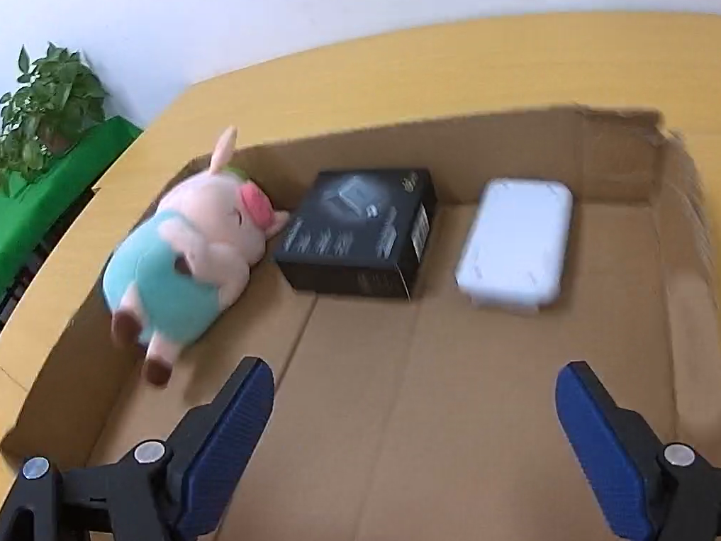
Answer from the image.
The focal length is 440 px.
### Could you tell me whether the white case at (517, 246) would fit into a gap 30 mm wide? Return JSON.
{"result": false}

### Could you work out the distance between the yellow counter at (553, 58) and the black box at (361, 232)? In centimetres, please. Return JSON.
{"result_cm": 39.4}

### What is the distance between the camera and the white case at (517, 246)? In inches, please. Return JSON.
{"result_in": 11.3}

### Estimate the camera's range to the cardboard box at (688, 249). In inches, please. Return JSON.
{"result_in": 8.2}

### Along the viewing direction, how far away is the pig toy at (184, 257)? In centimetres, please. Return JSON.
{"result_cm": 29.2}

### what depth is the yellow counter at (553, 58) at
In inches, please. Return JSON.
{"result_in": 20.7}

